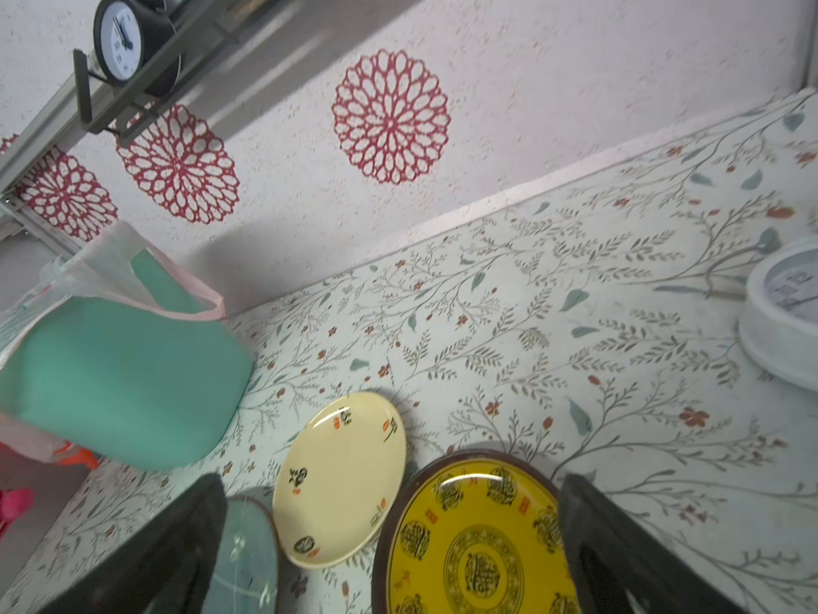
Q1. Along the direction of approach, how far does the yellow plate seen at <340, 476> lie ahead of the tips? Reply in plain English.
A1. 17.1 centimeters forward.

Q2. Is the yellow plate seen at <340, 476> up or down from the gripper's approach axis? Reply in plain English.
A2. Move the gripper down.

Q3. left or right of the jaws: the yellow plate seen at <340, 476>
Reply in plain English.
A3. The yellow plate seen at <340, 476>? left.

